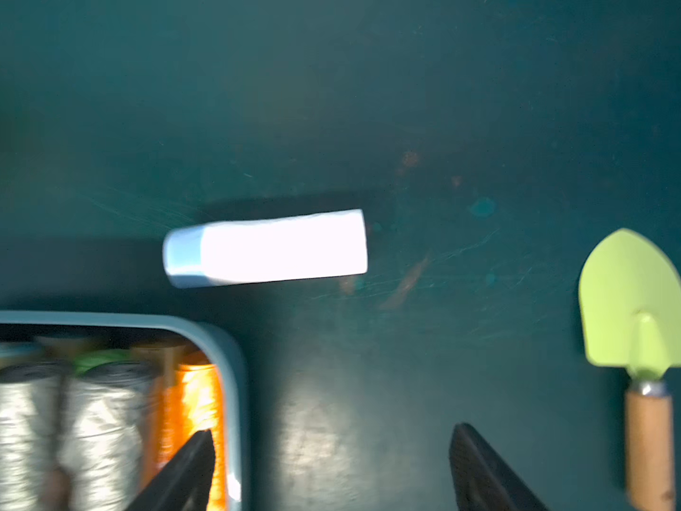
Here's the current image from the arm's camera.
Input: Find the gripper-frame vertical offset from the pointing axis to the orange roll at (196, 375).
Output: down: 7.1cm
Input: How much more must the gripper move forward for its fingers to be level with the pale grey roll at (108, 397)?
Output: approximately 7.9cm
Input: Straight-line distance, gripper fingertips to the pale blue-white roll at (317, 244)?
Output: approximately 15.4cm
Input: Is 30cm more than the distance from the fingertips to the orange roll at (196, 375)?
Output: yep
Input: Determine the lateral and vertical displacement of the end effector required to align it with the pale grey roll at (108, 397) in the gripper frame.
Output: left: 13.2cm; down: 6.1cm
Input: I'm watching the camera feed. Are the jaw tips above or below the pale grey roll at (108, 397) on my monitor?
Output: below
